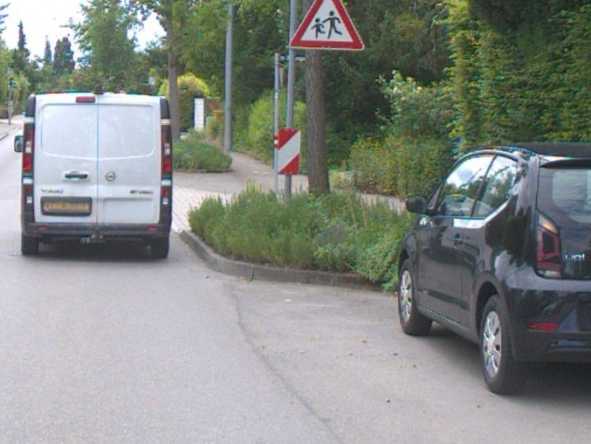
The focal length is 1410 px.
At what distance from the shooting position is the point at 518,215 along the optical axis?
8.80 meters

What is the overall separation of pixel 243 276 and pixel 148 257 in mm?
2326

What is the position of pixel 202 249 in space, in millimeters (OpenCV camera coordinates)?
(-1217, 345, 18376)

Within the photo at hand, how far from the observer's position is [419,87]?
117ft

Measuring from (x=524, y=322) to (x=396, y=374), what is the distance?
1.12 m

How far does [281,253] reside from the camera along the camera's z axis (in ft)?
50.0

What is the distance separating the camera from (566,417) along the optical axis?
8127 millimetres

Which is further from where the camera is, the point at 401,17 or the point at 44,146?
the point at 401,17

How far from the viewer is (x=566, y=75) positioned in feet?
57.8

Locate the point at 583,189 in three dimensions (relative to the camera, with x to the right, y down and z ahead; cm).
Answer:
(168, -19, 856)

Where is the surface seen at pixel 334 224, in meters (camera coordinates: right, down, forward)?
(0.42, 0.02, 15.62)

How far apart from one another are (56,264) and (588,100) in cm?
657

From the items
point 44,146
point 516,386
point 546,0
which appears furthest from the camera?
point 546,0

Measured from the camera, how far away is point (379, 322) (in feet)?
38.7

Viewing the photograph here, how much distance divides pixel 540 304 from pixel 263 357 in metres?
2.23

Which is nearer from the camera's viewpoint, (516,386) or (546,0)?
(516,386)

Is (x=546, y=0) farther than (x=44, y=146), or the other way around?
(x=546, y=0)

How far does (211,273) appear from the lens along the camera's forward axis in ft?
50.9

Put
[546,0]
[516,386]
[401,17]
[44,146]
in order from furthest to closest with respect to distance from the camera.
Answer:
1. [401,17]
2. [546,0]
3. [44,146]
4. [516,386]

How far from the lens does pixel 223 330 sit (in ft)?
36.6

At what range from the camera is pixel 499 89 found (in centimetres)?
2032

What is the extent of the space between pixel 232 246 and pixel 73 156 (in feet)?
6.86

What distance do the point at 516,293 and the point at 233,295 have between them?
5108mm
